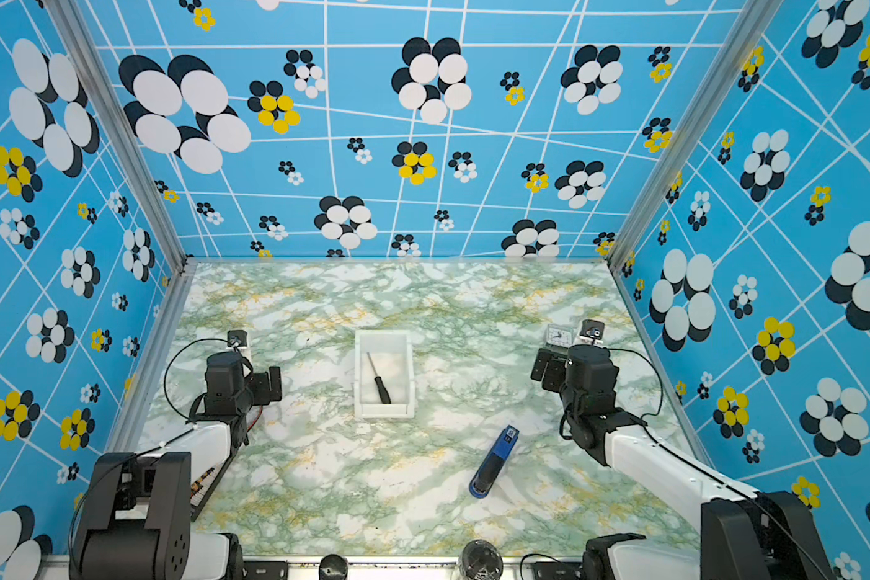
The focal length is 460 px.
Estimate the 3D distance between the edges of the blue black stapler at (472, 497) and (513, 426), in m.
0.154
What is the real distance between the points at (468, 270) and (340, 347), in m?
0.410
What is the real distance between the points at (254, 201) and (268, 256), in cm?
17.8
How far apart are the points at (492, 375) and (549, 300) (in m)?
0.280
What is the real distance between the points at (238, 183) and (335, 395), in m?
0.553
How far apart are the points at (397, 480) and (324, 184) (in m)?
0.680
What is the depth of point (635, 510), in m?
0.826
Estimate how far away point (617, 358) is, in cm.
102.6
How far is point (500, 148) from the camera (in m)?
1.021
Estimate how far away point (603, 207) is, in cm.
113.1
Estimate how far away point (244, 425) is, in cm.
72.3
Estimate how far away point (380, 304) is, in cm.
113.6
